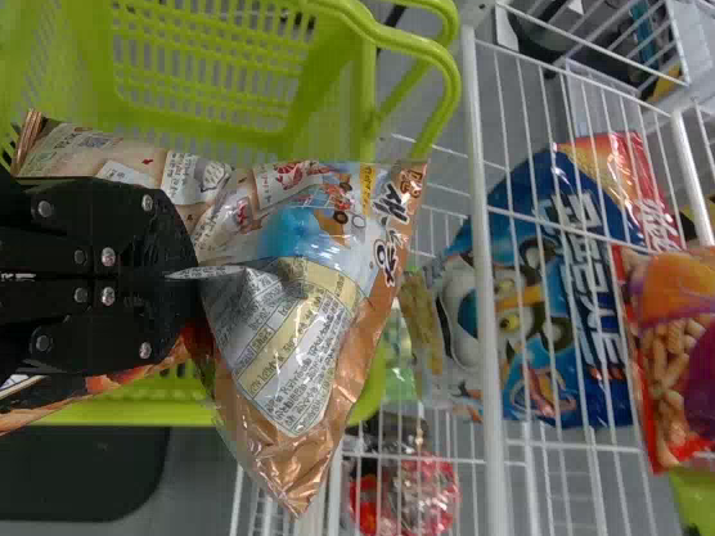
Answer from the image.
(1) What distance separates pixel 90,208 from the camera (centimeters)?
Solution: 12.4cm
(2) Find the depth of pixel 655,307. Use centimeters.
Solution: 35.8cm
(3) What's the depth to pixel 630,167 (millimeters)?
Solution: 475mm
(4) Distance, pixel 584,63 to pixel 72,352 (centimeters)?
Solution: 254.4cm
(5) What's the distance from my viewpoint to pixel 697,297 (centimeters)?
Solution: 33.5cm
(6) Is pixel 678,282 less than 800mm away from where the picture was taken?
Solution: yes
